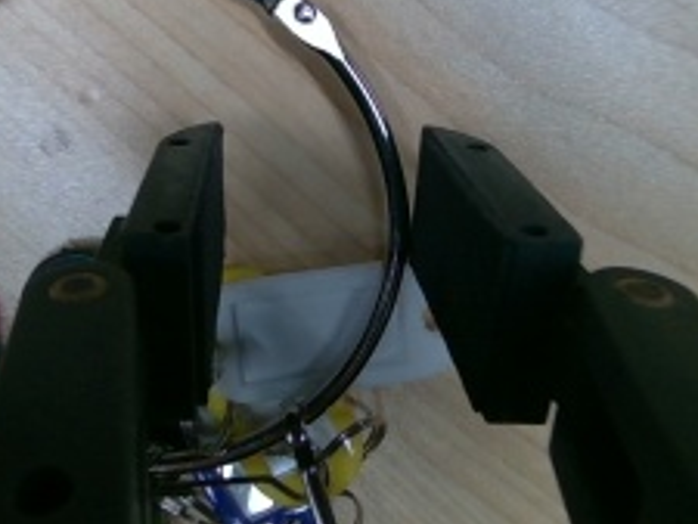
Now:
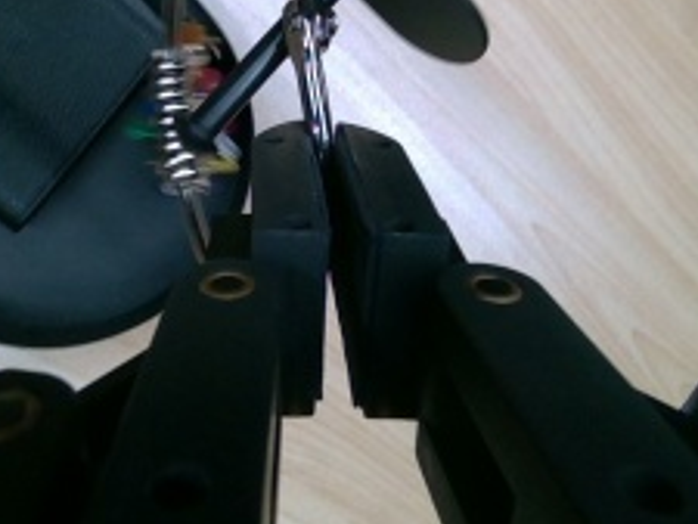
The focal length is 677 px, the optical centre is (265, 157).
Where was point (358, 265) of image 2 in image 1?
on the gripper
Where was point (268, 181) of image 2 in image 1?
on the gripper
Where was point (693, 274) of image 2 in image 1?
out of view
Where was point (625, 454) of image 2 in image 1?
on the gripper
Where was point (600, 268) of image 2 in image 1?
out of view
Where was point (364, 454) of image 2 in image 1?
out of view
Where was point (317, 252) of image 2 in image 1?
on the gripper
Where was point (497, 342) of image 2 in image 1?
on the gripper
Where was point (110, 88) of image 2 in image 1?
out of view
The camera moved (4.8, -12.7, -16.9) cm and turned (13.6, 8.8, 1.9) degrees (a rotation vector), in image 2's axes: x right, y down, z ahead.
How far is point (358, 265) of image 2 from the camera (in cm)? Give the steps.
In image 1: it moves with the camera, so can't triangulate
Depth: about 8.3 cm
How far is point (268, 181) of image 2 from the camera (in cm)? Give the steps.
In image 1: it moves with the camera, so can't triangulate
Depth: about 9.2 cm
